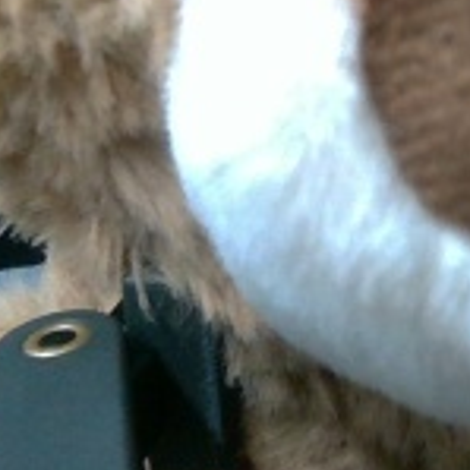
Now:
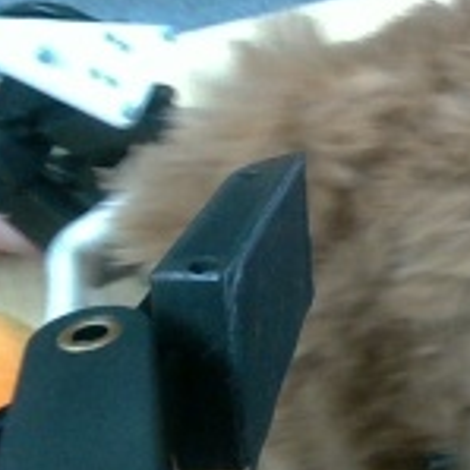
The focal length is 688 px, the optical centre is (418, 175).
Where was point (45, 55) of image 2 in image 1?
hidden
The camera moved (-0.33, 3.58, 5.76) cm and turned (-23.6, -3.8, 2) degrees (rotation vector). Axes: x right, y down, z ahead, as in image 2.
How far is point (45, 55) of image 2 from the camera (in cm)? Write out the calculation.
In image 1: hidden, so can't triangulate
Depth ≈ 25.7 cm
